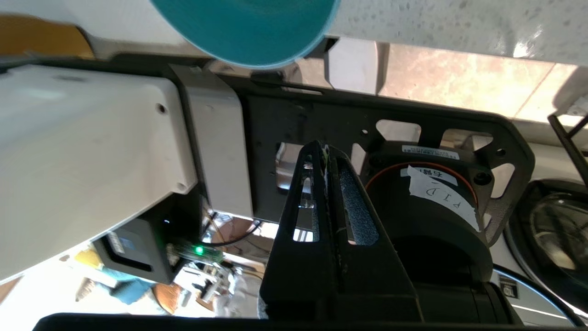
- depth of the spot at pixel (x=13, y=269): 22.1 cm
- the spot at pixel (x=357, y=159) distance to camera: 25.6 cm
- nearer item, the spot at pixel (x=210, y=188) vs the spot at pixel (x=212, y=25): The spot at pixel (x=212, y=25)
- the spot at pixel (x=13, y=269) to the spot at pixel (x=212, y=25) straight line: 23.5 cm
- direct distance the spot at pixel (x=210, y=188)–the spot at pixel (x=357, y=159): 17.3 cm
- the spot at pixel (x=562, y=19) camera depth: 16.6 cm
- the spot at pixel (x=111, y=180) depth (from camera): 27.3 cm
